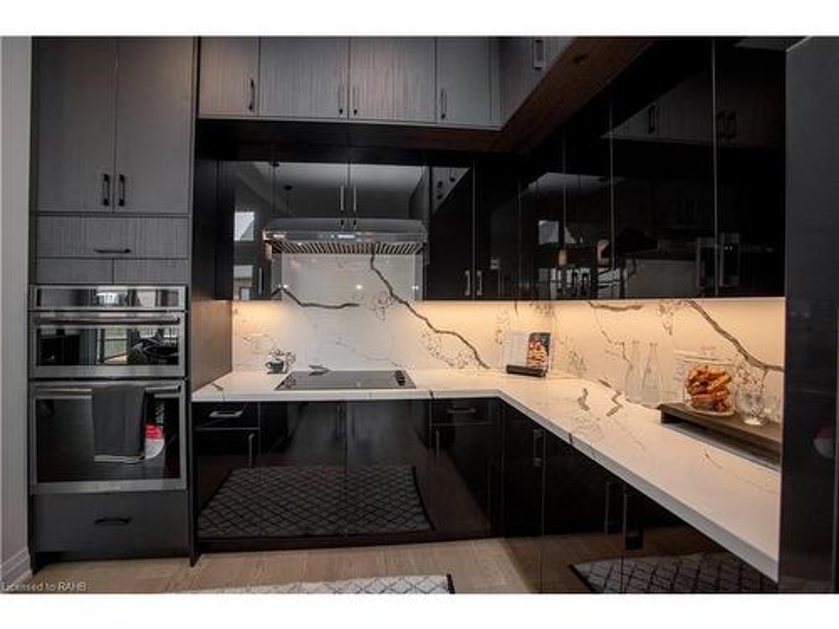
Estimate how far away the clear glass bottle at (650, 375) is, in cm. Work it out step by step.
Edge pixels: (650, 342), (650, 407)
Real size ≈ 29.7 cm
Size in the image = 407 − 342 = 65 px
Focal length ≈ 410 px
Depth = focal length × real size / size in the image = 410 × 29.7 / 65 = 187.3 cm
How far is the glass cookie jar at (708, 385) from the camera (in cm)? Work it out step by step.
Edge pixels: (708, 357), (708, 414)
Real size ≈ 21.0 cm
Size in the image = 414 − 357 = 57 px
Depth = focal length × real size / size in the image = 410 × 21.0 / 57 = 151.1 cm
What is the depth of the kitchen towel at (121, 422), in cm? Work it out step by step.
Edge pixels: (118, 383), (118, 460)
Real size ≈ 36.4 cm
Size in the image = 460 − 383 = 77 px
Depth = focal length × real size / size in the image = 410 × 36.4 / 77 = 193.8 cm
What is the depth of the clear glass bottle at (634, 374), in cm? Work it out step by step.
Edge pixels: (637, 340), (630, 400)
Real size ≈ 29.1 cm
Size in the image = √((637 − 630)² + (400 − 340)²) = 60 px
Depth = focal length × real size / size in the image = 410 × 29.1 / 60 = 198.8 cm
